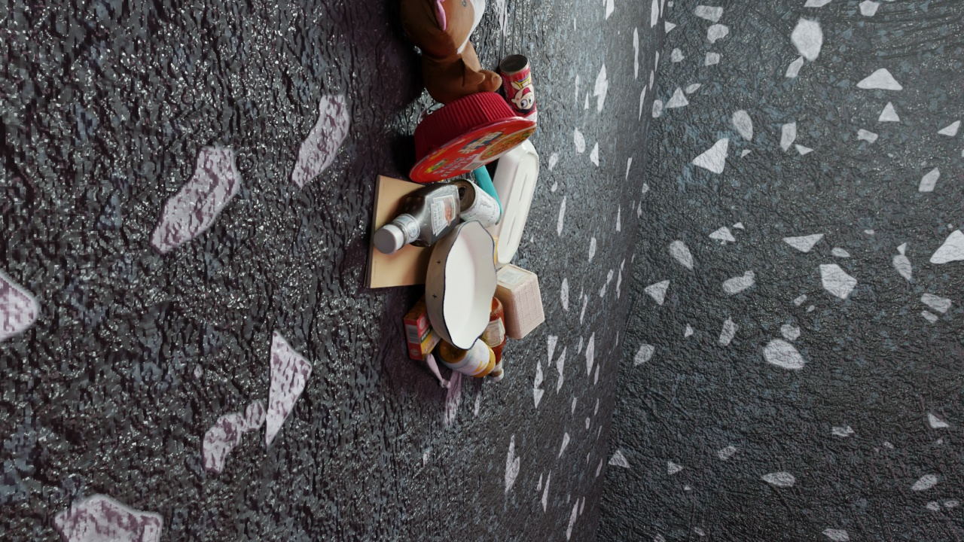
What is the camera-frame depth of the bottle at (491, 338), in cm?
134.1
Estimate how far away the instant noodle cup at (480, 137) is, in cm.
97.4
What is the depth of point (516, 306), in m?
1.307
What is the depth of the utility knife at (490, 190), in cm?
120.4
